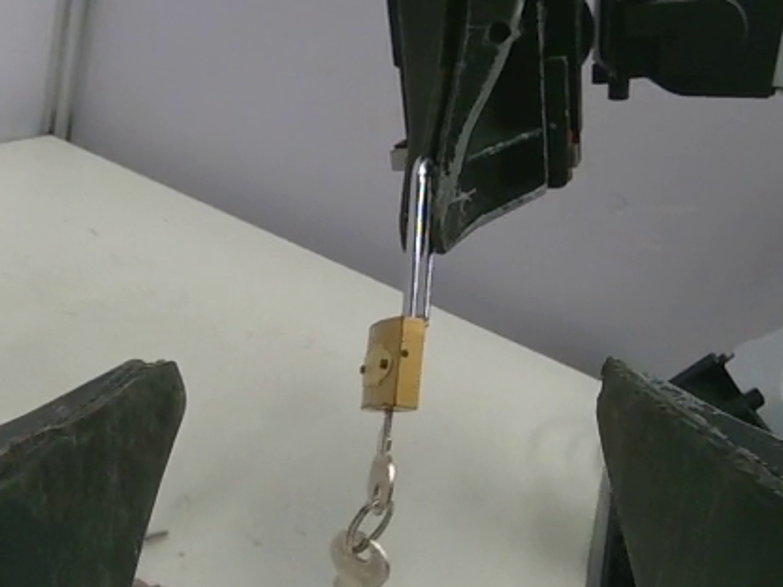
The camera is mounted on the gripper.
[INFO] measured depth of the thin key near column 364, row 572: 9 inches.
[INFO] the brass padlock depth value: 8 inches.
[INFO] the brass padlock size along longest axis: 1 inch.
